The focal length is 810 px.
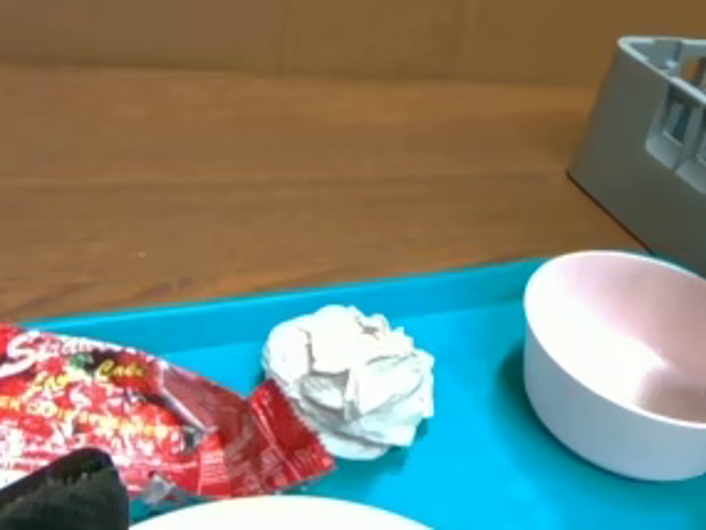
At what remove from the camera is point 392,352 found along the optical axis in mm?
315

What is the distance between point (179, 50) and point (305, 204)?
0.20 metres

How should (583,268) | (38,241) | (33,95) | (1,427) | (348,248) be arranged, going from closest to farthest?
1. (1,427)
2. (583,268)
3. (38,241)
4. (348,248)
5. (33,95)

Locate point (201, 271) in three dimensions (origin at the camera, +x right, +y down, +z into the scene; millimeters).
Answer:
(-71, 2, 418)

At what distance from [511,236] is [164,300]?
20.5cm

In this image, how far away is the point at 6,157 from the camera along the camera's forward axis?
48.1 centimetres

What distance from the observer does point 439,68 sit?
26.46 inches

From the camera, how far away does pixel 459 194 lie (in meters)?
0.52

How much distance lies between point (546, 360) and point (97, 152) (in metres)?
0.30

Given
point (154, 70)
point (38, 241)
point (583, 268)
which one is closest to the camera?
point (583, 268)

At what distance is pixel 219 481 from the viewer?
295mm

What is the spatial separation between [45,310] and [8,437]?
95 millimetres

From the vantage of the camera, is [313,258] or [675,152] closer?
[313,258]

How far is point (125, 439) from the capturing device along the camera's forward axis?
0.994ft

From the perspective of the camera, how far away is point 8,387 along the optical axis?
0.995ft

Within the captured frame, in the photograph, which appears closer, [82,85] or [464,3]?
[82,85]

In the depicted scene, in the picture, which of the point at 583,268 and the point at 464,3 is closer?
the point at 583,268

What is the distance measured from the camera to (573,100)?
0.69 m

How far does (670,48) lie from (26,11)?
439mm

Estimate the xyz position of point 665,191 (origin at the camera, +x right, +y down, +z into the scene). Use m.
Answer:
(0.195, -0.045, 0.479)

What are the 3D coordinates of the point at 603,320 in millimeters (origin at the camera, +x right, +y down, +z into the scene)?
(122, 28, 381)

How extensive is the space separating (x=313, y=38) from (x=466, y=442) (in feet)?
1.28

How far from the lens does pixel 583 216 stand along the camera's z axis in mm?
519
